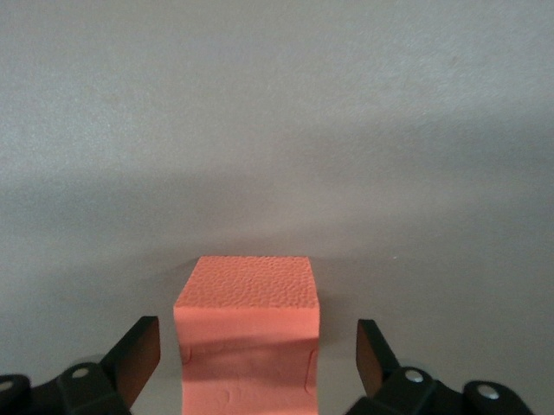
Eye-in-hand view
Between the spot at pixel x=187, y=235 and the orange block at x=247, y=334, the lens is nearest to the orange block at x=247, y=334.
From the look of it, the spot at pixel x=368, y=276 is 18.7 centimetres from the camera.
The spot at pixel x=226, y=27 sits 16.0 centimetres from the camera.
